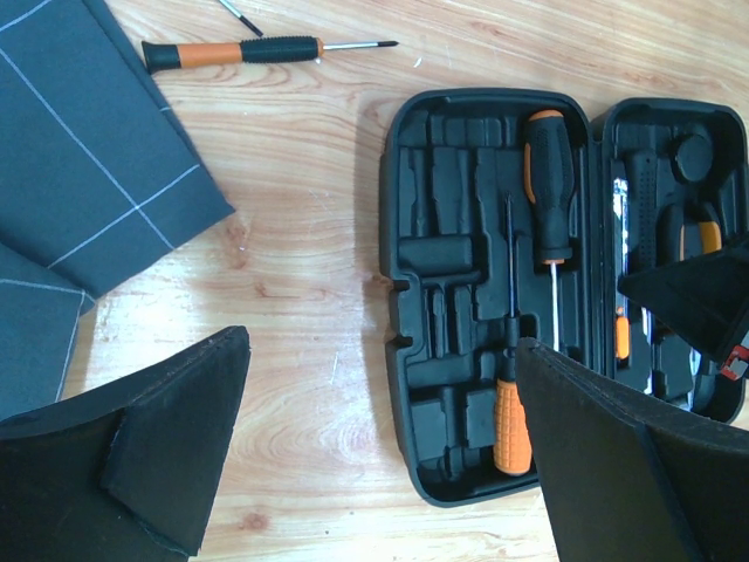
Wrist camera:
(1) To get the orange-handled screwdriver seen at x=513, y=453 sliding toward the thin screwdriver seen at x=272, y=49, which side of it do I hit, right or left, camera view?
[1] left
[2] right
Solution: [2] right
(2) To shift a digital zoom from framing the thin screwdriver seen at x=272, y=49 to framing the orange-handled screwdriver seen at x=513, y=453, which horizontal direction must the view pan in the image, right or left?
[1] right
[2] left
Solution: [1] right
